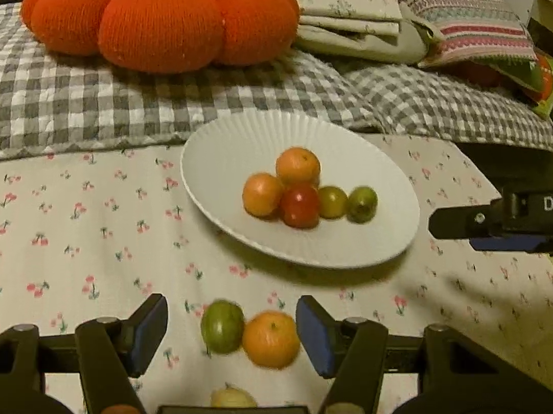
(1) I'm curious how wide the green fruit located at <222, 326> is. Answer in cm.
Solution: I'd estimate 2.7 cm.
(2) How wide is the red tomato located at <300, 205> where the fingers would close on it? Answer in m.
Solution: It measures about 0.033 m.
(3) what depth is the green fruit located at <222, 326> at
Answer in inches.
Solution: About 8.8 in.
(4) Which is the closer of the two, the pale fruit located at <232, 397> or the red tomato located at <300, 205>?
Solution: Looks like the pale fruit.
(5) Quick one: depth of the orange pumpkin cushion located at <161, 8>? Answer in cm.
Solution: Roughly 32.7 cm.
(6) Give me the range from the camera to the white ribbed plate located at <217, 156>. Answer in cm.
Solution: Estimated at 34.3 cm.
